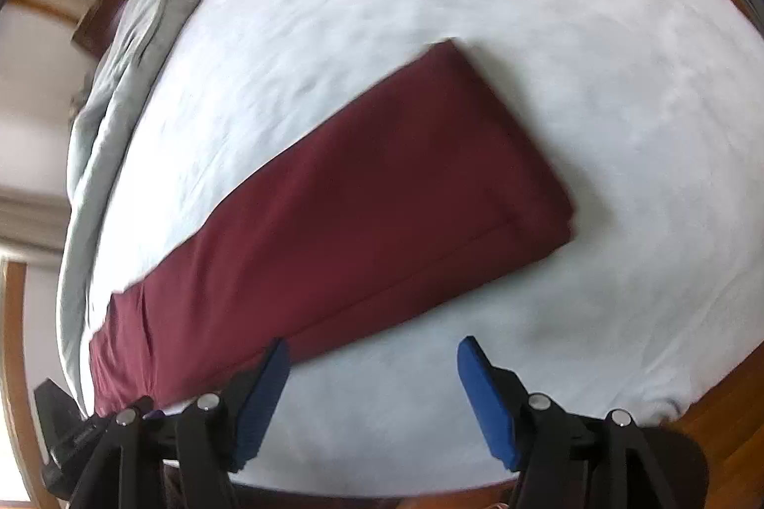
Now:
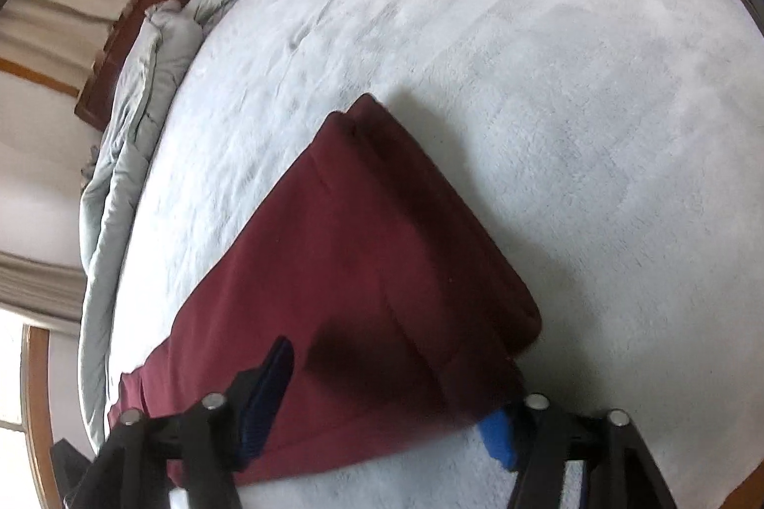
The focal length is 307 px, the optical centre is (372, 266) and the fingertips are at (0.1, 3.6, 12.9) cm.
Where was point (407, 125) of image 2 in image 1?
[482, 67]
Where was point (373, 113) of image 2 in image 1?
[461, 53]
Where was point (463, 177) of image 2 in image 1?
[524, 109]
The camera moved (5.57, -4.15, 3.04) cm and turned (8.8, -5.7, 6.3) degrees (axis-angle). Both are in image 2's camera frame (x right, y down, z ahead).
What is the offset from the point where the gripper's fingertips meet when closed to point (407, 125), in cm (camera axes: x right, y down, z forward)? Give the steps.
Match in image 1: (482, 67)
Lens distortion: too large to triangulate
Depth: about 13.9 cm
Right of the camera: about 1.7 cm
Down from the camera: about -6.9 cm
Offset = (right, down, depth) - fingertips = (1.7, -6.9, 13.9) - (0.1, 3.6, 12.9) = (1.6, -10.5, 1.0) cm
Would closing now pinch that exact spot? no
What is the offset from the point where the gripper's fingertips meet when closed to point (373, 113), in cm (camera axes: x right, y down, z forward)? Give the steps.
Match in image 1: (461, 53)
Lens distortion: too large to triangulate
Depth: about 14.1 cm
Right of the camera: about 0.0 cm
Down from the camera: about -7.7 cm
Offset = (right, down, depth) - fingertips = (0.0, -7.7, 14.1) - (0.1, 3.6, 12.9) = (-0.1, -11.3, 1.2) cm
Would closing now pinch that exact spot? no
